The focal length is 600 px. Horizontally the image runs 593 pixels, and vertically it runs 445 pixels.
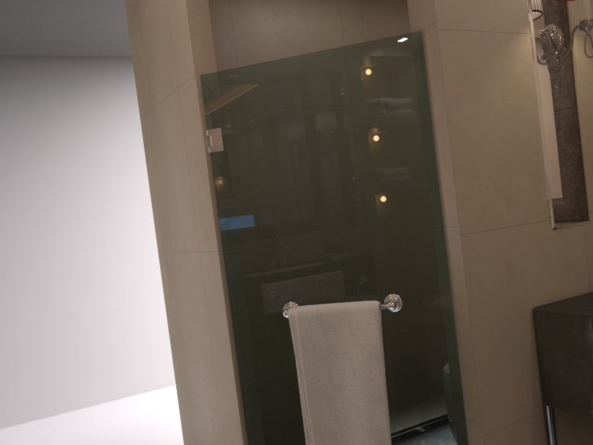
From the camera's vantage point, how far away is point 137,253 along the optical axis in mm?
4748

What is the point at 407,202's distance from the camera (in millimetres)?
5228

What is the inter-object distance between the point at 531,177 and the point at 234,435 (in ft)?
4.66

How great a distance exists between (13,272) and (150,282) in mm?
991

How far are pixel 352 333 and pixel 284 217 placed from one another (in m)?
3.56

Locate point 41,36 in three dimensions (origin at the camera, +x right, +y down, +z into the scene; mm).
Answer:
(-1711, -1246, 4064)

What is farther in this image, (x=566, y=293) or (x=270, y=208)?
(x=270, y=208)

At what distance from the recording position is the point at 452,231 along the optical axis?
6.21 feet

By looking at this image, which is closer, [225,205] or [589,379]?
[589,379]

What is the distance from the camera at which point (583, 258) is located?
2139 mm

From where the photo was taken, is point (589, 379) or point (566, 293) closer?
point (589, 379)

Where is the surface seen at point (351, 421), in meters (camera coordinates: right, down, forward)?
(0.18, 0.65, 1.94)

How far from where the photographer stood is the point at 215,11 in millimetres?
2871

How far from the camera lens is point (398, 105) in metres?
5.37

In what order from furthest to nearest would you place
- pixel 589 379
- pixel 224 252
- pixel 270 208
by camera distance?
pixel 270 208 → pixel 224 252 → pixel 589 379

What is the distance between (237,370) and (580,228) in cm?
134

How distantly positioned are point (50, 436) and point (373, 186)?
126 inches

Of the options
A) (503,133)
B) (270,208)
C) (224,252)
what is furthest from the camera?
(270,208)

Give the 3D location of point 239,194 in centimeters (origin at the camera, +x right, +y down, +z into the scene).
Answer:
(-53, -26, 556)

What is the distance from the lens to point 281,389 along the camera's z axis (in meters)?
5.14

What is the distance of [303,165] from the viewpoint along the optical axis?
18.0 feet

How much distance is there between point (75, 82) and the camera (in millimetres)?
4589

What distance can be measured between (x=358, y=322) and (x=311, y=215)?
351 cm
